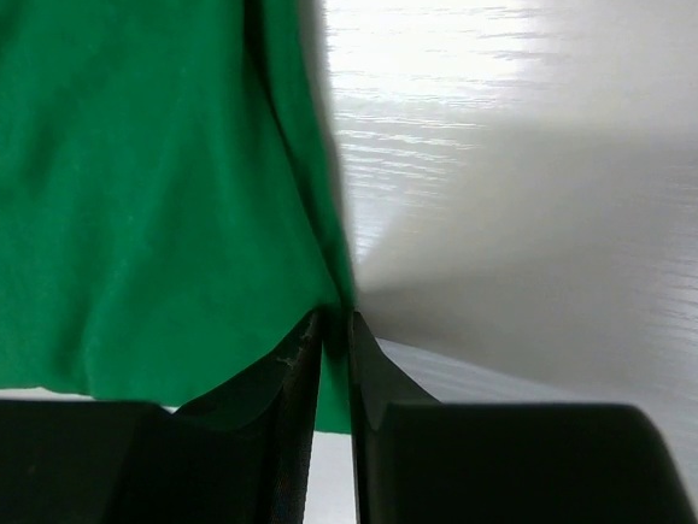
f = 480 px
[request] How far into the scene is the spot at pixel column 84, row 374, counting from the camera?
a: 10.9 cm b: 21.0 cm c: 40.4 cm d: 5.7 cm
[reply] b
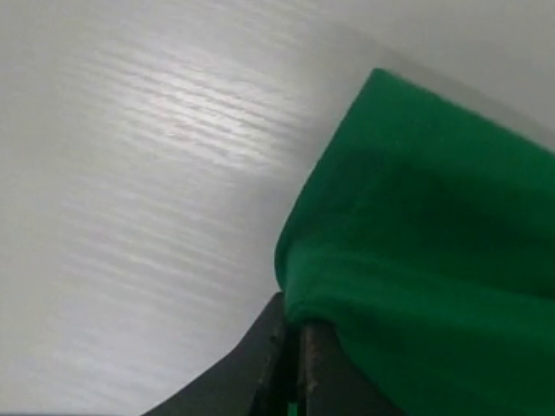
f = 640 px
[request] How far into the scene is the spot at pixel column 199, row 110, counting from the camera?
a: 18.4 cm b: 10.0 cm
[reply] a
